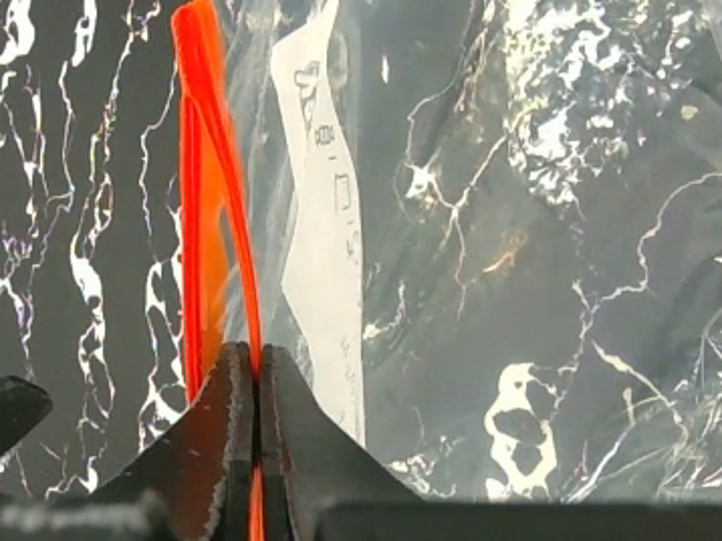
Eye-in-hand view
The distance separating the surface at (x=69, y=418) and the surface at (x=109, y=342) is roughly 5 cm.
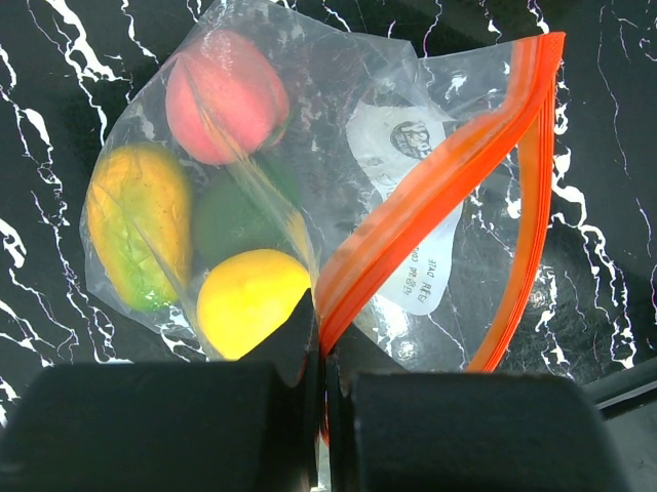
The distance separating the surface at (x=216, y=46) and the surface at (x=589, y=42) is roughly 28 cm.
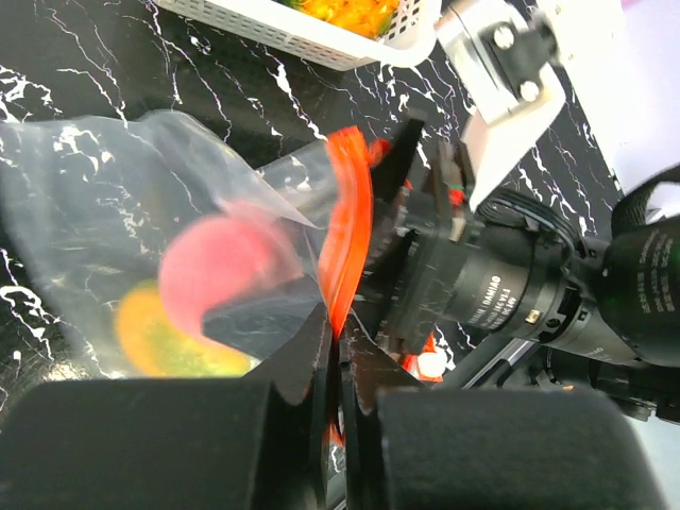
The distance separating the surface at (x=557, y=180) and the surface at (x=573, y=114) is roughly 10 cm.
